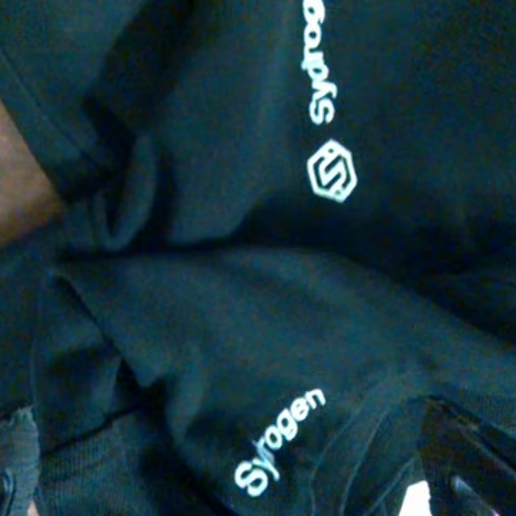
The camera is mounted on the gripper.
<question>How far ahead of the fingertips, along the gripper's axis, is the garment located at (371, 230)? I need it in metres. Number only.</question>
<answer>0.111</answer>
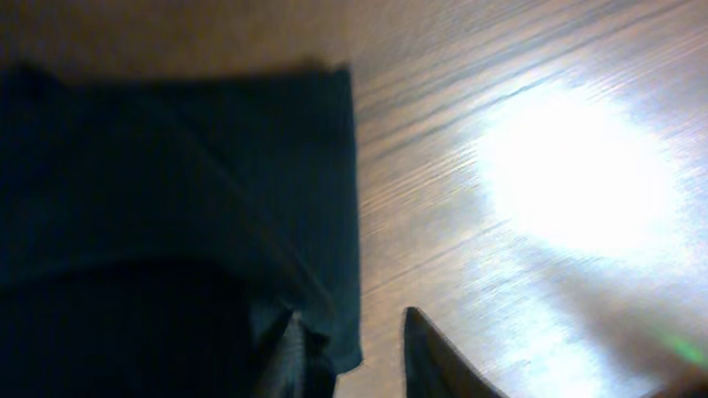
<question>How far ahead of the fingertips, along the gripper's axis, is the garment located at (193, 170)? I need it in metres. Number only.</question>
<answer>0.081</answer>
